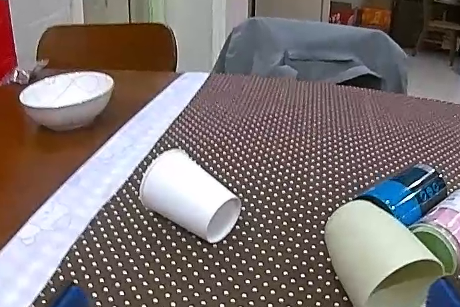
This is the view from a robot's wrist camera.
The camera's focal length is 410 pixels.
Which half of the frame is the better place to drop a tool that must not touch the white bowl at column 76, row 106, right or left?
Right.
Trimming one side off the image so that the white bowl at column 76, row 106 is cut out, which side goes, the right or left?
Left.
